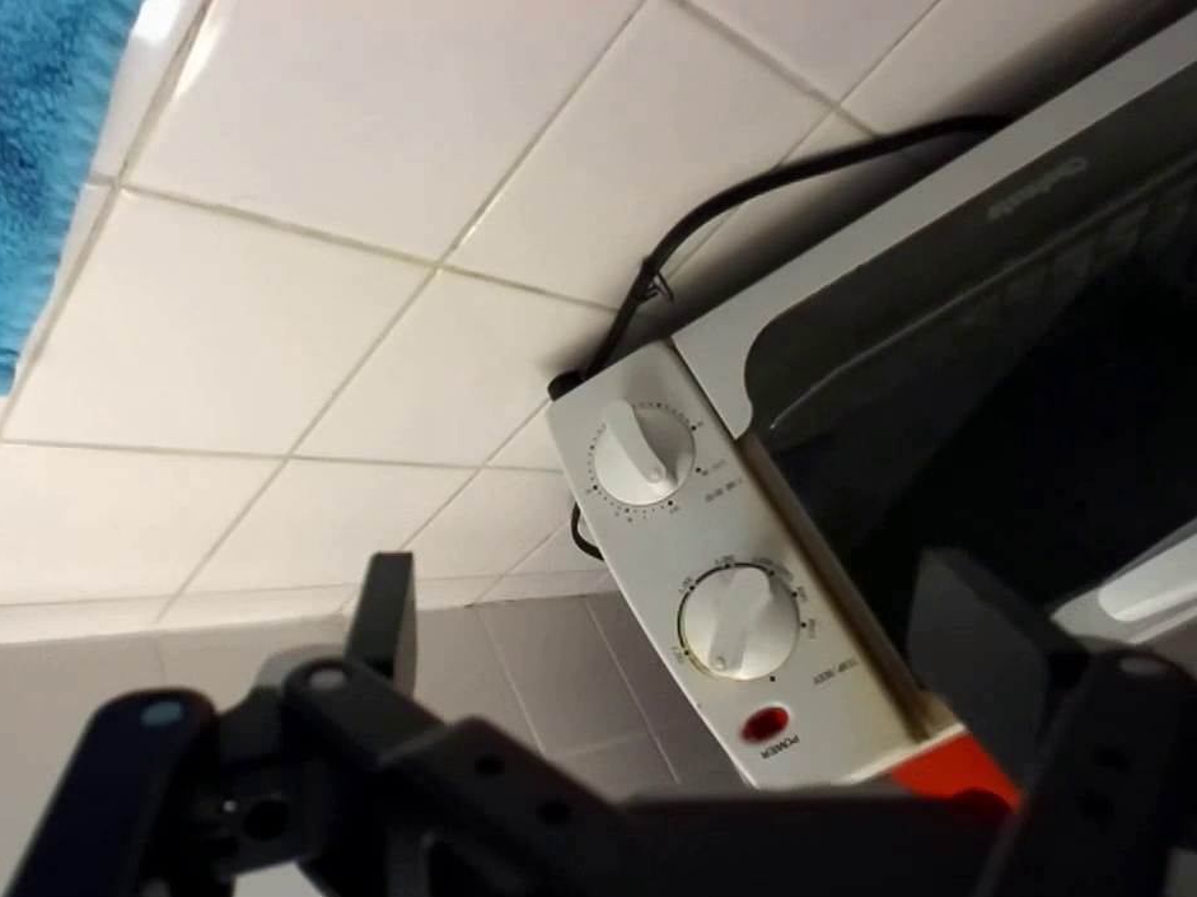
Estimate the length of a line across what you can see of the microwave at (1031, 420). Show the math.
True span ≈ 17.5 cm
Edge pixels: (895, 197), (1162, 636)
Span in pixels = sqrt((1162 - 895)^2 + (636 - 197)^2) = 514 px
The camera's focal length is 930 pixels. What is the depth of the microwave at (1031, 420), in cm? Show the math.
Depth = focal length * true span / span in pixels = 930 * 17.5 / 514 = 31.7 cm
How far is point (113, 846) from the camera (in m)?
0.087
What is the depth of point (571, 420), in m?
0.376
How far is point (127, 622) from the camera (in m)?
0.436
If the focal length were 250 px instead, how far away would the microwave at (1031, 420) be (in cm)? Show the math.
Depth = focal length * true span / span in pixels = 250 * 17.5 / 514 = 8.5 cm
